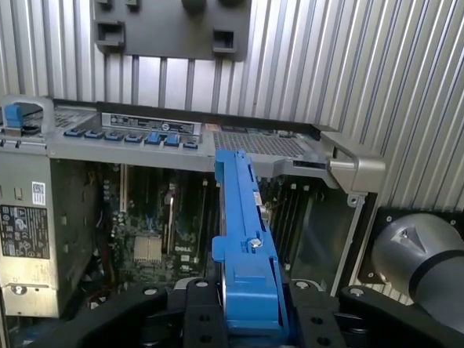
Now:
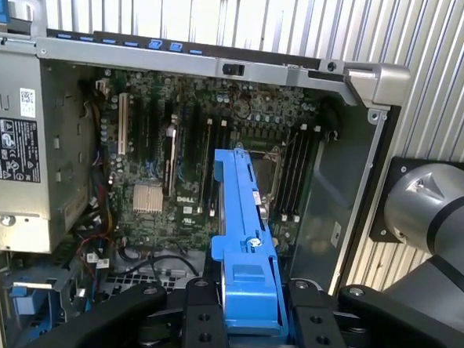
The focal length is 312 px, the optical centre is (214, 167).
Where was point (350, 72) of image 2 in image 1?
[331, 162]
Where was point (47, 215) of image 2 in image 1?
[56, 285]
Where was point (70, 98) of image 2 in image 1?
[75, 175]
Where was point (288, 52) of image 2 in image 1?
[279, 115]
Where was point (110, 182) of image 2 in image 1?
[112, 235]
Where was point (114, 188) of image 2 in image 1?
[116, 239]
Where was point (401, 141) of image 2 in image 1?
[387, 191]
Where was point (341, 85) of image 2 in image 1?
[323, 172]
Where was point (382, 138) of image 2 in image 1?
[362, 216]
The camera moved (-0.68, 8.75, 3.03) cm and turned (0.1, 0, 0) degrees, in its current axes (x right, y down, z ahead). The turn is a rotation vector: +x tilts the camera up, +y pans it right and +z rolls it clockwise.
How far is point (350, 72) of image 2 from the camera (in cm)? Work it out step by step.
Match in image 1: (331, 162)
Lens distortion: small
Without the rotation = (331, 162) rotated by (-0.1, 0, 0) degrees = (331, 163)
Shift in y = 163 - 72 = 91 px
Pixels from centre = 163 - 167 = -4 px
Depth = (focal length · move down - pixels from centre · move ahead) / shift = (312 · 8.75 - (-4) · 3.03) / 91 = (2730 - (-12.12)) / 91 = 2742.12 / 91 = 30.1 cm
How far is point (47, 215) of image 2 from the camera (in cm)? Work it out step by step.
Match in image 1: (56, 285)
Lens distortion: small
Without the rotation = (56, 285) rotated by (-0.1, 0, 0) degrees = (56, 286)
Shift in y = 286 - 215 = 71 px
Pixels from centre = 286 - 167 = 119 px
Depth = (focal length · move down - pixels from centre · move ahead) / shift = (312 · 8.75 - 119 · 3.03) / 71 = (2730 - 360.57) / 71 = 2369.43 / 71 = 33.4 cm
